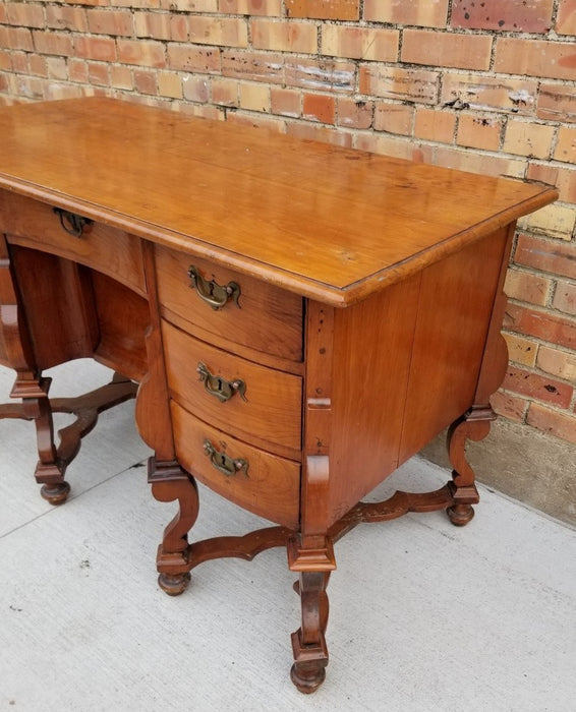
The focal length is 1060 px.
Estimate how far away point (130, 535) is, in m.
2.649
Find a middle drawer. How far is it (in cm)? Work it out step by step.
Location: (234, 393)
Endpoints: (164, 348), (300, 434)
Size in pixels = √((300 - 164)² + (434 - 348)²) = 161 px
Physical size ≈ 30.9 cm
Distance from the camera = focal length · physical size / size in pixels = 1060 · 30.9 / 161 = 203.4 cm
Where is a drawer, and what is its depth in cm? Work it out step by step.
Location: (237, 316)
Endpoints: (157, 270), (301, 339)
Size in pixels = √((301 - 157)² + (339 - 270)²) = 160 px
Physical size ≈ 29.3 cm
Distance from the camera = focal length · physical size / size in pixels = 1060 · 29.3 / 160 = 194.1 cm
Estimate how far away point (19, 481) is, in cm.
286.1
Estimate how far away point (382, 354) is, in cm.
199.5
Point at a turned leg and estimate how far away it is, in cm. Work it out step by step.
Location: (177, 527)
Endpoints: (172, 462), (176, 595)
Size in pixels = √((176 - 172)² + (595 - 462)²) = 133 px
Physical size ≈ 29.9 cm
Distance from the camera = focal length · physical size / size in pixels = 1060 · 29.9 / 133 = 238.3 cm
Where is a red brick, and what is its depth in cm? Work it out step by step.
Location: (488, 93)
Endpoints: (442, 89), (535, 98)
Size in pixels = √((535 - 442)² + (98 - 89)²) = 93 px
Physical size ≈ 21.1 cm
Distance from the camera = focal length · physical size / size in pixels = 1060 · 21.1 / 93 = 240.5 cm
